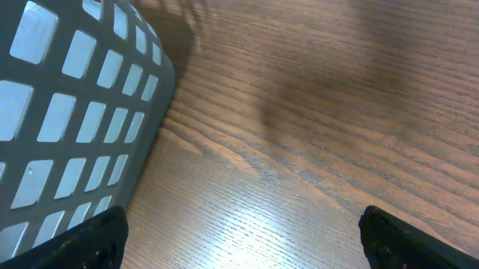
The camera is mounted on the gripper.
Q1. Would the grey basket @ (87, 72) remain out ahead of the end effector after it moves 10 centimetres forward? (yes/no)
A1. no

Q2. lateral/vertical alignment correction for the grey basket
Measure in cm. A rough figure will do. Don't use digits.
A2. eight centimetres to the left / five centimetres up

